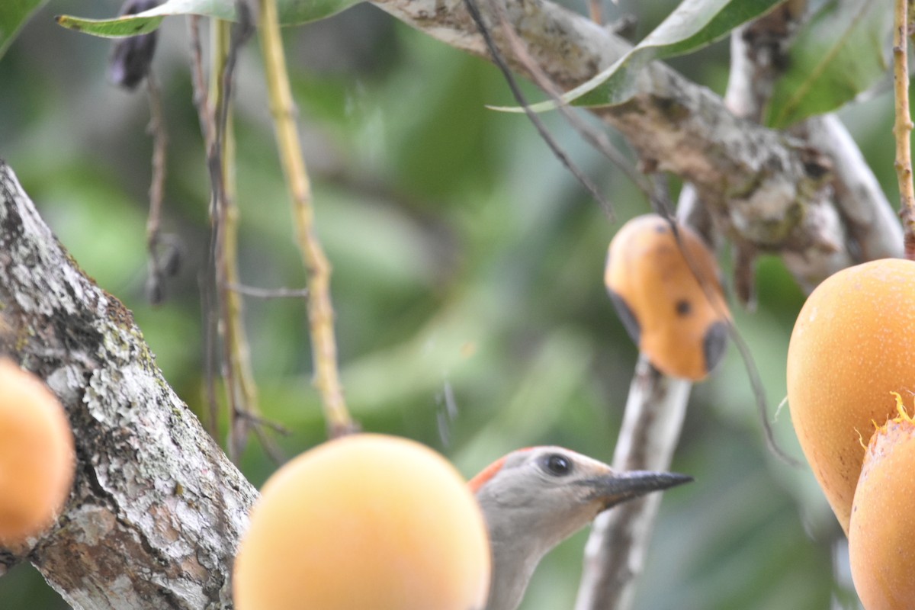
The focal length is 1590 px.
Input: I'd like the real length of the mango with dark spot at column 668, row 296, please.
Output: 6.4 cm
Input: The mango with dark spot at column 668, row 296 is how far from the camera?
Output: 58.8 cm
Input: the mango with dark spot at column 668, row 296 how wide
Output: 4.0 cm
